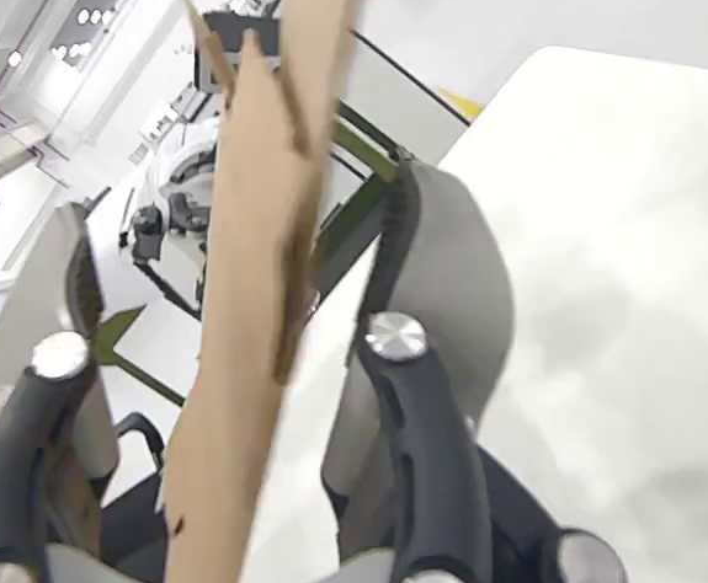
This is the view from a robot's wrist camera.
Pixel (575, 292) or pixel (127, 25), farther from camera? pixel (127, 25)
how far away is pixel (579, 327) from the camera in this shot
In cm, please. 37.6 centimeters
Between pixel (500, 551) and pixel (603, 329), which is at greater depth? pixel (603, 329)
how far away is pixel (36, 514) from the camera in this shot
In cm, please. 6.5 centimeters
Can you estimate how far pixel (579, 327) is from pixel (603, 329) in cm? 1.7 centimeters
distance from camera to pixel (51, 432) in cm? 7.3 centimeters
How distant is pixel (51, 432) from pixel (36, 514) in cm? 1.1 centimeters
